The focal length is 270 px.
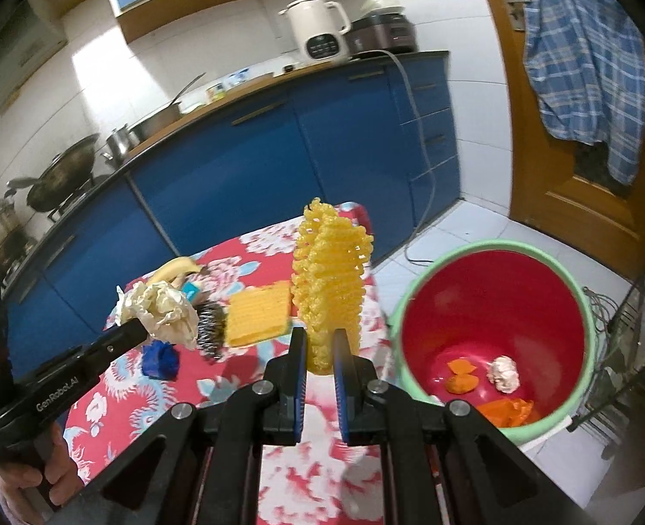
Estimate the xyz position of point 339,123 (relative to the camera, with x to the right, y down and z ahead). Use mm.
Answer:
(53, -426, 734)

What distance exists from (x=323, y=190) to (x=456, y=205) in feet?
2.740

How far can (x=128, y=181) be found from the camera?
19.79 inches

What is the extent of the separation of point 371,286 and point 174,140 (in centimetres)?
57.2

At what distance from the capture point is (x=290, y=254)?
39.6 centimetres

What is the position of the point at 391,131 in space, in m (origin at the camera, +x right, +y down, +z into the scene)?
(0.249, -0.469, 0.847)

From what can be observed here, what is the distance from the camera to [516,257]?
0.278m

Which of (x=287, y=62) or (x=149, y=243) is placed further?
(x=287, y=62)

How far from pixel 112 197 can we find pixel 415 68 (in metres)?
1.092

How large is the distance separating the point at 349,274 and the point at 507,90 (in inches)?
44.65

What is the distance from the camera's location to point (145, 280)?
20.25 inches

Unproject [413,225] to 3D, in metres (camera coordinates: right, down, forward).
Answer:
(0.406, -0.167, 1.126)

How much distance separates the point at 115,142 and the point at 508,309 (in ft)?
4.019

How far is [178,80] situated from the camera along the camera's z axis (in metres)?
0.790

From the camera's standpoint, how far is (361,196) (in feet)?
2.960

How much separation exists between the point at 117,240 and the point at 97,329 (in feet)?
0.993

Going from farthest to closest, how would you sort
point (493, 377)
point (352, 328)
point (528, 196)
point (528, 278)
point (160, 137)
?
1. point (528, 196)
2. point (160, 137)
3. point (493, 377)
4. point (528, 278)
5. point (352, 328)

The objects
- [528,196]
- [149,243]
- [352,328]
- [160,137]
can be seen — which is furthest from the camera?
[528,196]

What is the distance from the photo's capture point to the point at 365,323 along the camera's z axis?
0.260 metres

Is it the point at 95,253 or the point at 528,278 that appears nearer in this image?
the point at 528,278

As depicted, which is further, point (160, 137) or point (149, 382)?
point (160, 137)

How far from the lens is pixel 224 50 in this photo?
0.821 metres

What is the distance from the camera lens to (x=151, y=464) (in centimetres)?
4.3
